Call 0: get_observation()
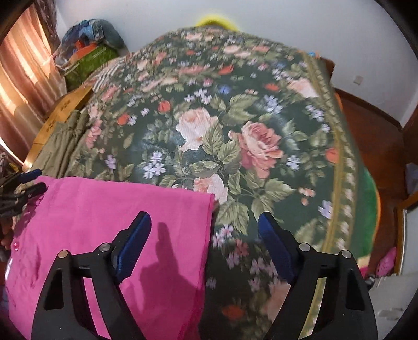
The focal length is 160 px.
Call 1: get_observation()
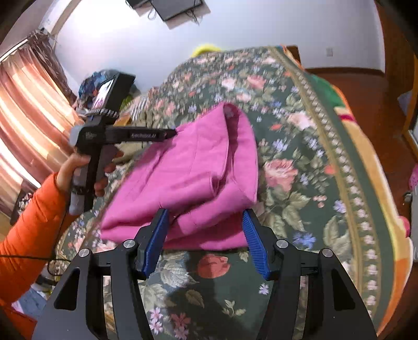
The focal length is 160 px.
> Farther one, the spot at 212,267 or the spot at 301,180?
spot at 301,180
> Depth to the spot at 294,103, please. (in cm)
27.9
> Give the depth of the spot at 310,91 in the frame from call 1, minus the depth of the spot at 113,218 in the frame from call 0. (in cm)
12.7
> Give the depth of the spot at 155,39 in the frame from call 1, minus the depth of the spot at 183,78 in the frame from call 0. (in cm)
87.0
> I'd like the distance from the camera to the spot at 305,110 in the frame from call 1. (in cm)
25.9
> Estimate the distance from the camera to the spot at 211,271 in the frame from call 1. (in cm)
11.8
